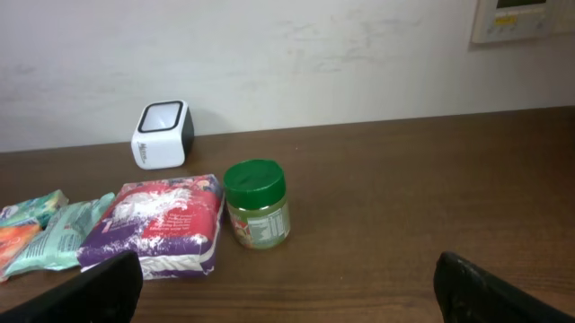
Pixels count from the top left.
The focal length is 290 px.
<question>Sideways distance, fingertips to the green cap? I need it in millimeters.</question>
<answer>33 left</answer>
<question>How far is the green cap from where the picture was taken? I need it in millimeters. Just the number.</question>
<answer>304</answer>
